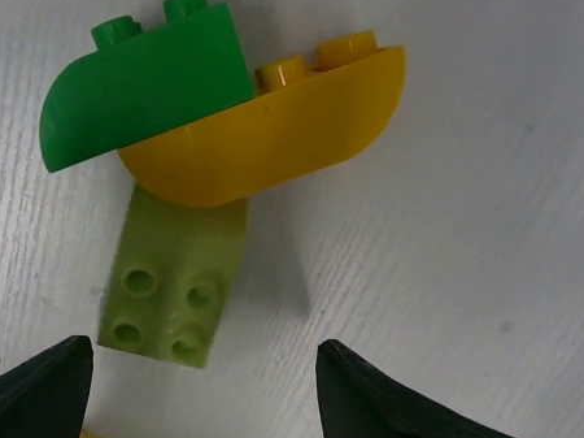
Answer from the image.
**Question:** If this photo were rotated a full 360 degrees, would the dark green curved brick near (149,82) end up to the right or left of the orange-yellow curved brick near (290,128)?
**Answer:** left

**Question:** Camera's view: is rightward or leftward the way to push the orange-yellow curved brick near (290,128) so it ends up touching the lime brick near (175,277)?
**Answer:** leftward

